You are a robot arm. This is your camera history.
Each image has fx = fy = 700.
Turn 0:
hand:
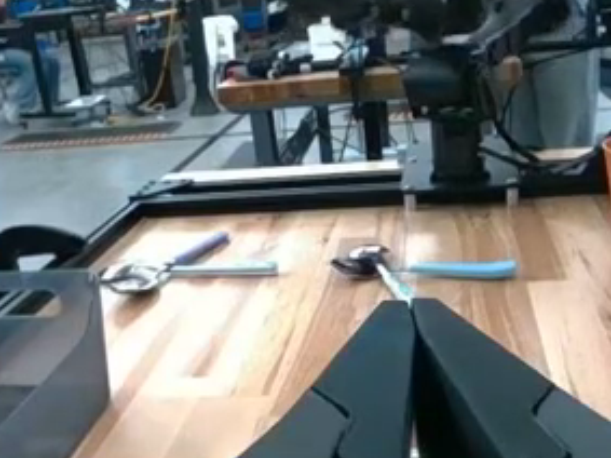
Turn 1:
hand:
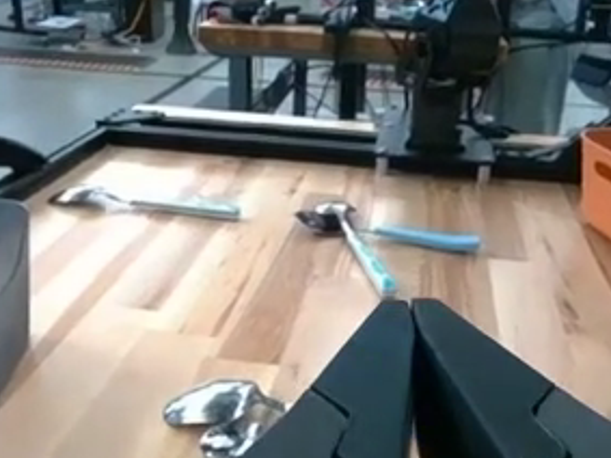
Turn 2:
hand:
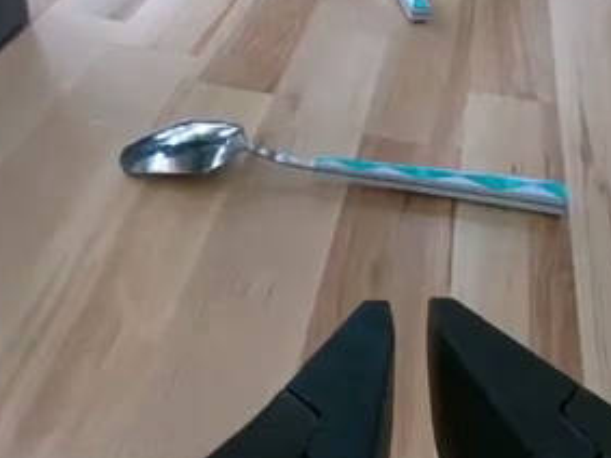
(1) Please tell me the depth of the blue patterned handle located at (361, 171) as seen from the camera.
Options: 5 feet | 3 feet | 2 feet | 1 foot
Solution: 1 foot
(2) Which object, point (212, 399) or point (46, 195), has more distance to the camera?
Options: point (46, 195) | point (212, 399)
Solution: point (46, 195)
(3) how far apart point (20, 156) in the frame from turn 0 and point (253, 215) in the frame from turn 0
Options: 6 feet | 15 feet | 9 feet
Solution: 15 feet
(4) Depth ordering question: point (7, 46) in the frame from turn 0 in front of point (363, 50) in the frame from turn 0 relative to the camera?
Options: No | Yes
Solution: No
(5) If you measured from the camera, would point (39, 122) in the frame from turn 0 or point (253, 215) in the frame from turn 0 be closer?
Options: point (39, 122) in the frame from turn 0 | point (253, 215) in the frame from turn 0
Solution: point (253, 215) in the frame from turn 0
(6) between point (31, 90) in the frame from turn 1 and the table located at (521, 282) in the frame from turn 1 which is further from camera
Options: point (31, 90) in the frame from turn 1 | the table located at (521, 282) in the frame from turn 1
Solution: point (31, 90) in the frame from turn 1
